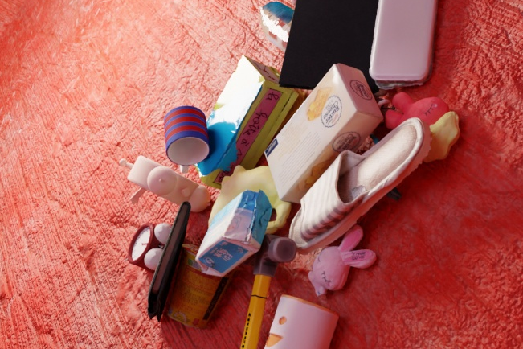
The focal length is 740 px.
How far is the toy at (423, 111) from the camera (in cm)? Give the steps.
Opposite edges: (393, 95), (450, 148)
Real size ≈ 10.8 cm
Size in the image = √((450 - 393)² + (148 - 95)²) = 78 px
Distance from the camera = focal length · real size / size in the image = 740 · 10.8 / 78 = 102.5 cm
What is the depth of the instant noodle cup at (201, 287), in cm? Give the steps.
Opposite edges: (197, 245), (177, 321)
Real size ≈ 12.5 cm
Size in the image = √((197 - 177)² + (321 - 245)²) = 79 px
Distance from the camera = focal length · real size / size in the image = 740 · 12.5 / 79 = 117.1 cm
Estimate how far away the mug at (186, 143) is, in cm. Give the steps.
Opposite edges: (181, 106), (186, 172)
Real size ≈ 11.7 cm
Size in the image = √((186 - 181)² + (172 - 106)²) = 66 px
Distance from the camera = focal length · real size / size in the image = 740 · 11.7 / 66 = 131.2 cm
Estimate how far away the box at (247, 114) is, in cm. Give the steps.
Opposite edges: (274, 69), (207, 186)
Real size ≈ 23.6 cm
Size in the image = √((274 - 207)² + (186 - 69)²) = 135 px
Distance from the camera = focal length · real size / size in the image = 740 · 23.6 / 135 = 129.4 cm
